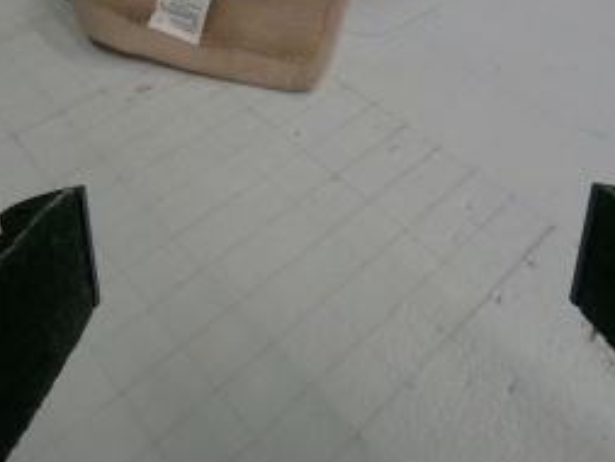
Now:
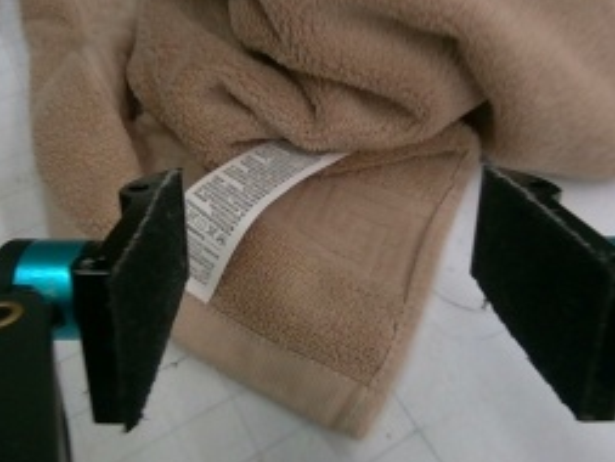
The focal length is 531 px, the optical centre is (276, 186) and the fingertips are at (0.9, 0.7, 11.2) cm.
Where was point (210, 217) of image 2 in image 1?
out of view
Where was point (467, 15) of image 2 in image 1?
out of view
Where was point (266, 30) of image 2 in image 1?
out of view
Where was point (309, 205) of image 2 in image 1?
out of view
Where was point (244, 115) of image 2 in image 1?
out of view
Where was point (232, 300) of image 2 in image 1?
[213, 38]
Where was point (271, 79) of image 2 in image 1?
out of view
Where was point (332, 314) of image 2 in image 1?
[280, 34]
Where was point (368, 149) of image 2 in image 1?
out of view
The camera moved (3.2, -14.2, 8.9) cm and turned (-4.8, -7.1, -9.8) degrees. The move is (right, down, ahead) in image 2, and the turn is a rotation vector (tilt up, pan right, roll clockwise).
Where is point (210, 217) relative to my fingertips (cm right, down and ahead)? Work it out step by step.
Same point in image 1: out of view, so can't triangulate
Depth ~ 18.2 cm
Right of the camera = (x - centre x) * depth / focal length = (210 - 276) * 18.2 / 531 = -2.3 cm
Down from the camera = (y - centre y) * depth / focal length = (217 - 186) * 18.2 / 531 = 1.1 cm
From the fingertips = (right, down, depth) - fingertips = (-2.3, 1.1, 18.2) - (0.9, 0.7, 11.2) = (-3.2, 0.4, 7.0) cm
Would the fingertips close on that exact spot? no
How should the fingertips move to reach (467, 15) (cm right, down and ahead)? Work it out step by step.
Same point in image 1: out of view, so can't triangulate
Depth ~ 17.0 cm
Right of the camera = (x - centre x) * depth / focal length = (467 - 276) * 17.0 / 531 = 6.1 cm
Down from the camera = (y - centre y) * depth / focal length = (15 - 186) * 17.0 / 531 = -5.5 cm
From the fingertips = (right, down, depth) - fingertips = (6.1, -5.5, 17.0) - (0.9, 0.7, 11.2) = (5.2, -6.2, 5.8) cm
Would the fingertips close on that exact spot? no
